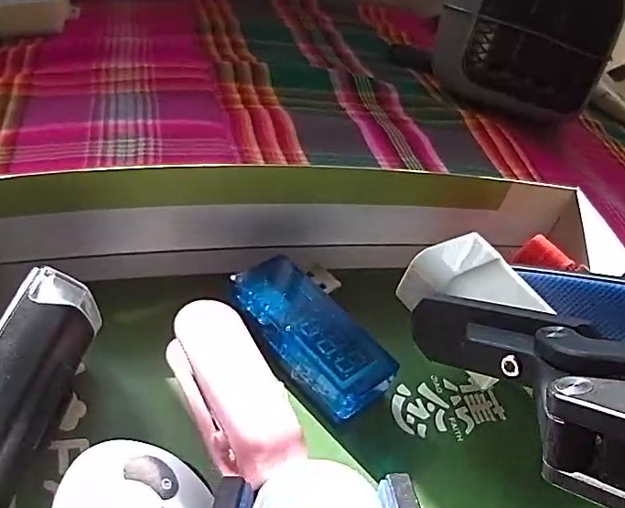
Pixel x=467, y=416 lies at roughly 6.5 inches from the camera.
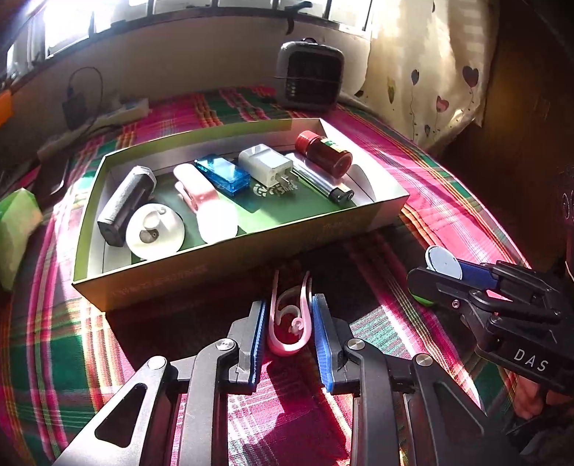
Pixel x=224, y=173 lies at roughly 7.0 inches from the camera.
